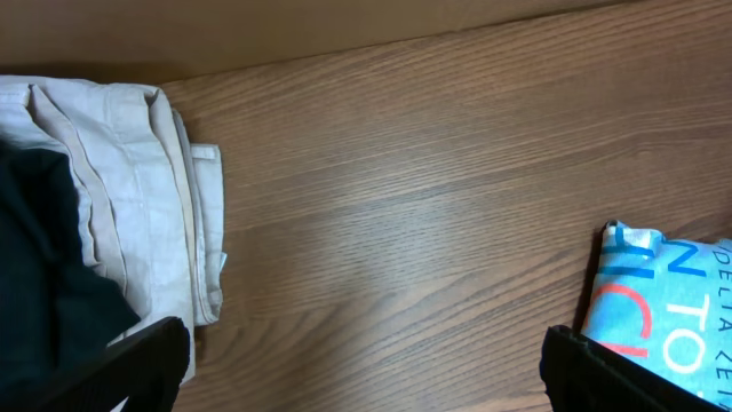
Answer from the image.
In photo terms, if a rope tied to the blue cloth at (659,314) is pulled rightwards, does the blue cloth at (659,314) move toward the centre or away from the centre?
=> away from the centre
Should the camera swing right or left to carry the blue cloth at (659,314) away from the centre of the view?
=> left
